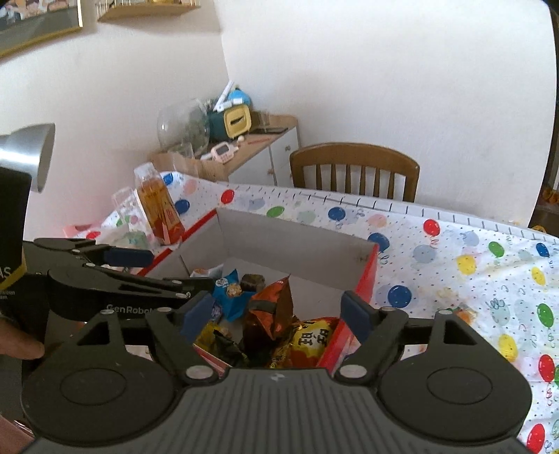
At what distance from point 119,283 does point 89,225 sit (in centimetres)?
73.7

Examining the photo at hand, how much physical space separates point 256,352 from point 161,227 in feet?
1.162

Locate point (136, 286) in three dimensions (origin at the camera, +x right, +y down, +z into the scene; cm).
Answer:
(-8.2, 3.1, 13.6)

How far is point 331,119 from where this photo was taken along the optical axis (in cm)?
108.7

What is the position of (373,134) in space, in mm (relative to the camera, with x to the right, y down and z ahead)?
(428, -436, 1042)

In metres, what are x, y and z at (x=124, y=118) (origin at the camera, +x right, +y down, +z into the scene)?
(-0.517, -0.393, 0.721)

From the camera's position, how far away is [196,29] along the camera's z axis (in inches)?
34.28

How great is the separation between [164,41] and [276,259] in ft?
3.200

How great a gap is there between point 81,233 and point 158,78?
0.636 metres

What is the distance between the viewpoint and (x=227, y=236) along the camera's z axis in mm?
458

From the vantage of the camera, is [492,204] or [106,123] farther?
[492,204]

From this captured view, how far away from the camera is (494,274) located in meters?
0.335

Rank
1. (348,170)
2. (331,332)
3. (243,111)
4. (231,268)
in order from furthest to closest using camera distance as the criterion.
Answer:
1. (243,111)
2. (348,170)
3. (231,268)
4. (331,332)

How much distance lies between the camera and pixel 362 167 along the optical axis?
0.839 metres

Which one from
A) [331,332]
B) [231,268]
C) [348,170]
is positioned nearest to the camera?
[331,332]

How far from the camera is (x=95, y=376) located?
0.045 metres

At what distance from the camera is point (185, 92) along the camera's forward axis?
0.931m

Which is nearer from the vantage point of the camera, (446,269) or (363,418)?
(363,418)

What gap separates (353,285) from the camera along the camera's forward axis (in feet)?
1.191

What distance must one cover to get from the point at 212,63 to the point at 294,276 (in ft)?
3.651

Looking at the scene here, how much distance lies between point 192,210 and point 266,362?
0.468 m

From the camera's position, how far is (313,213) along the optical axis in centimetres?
55.9

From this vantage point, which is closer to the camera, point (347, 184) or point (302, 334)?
point (302, 334)
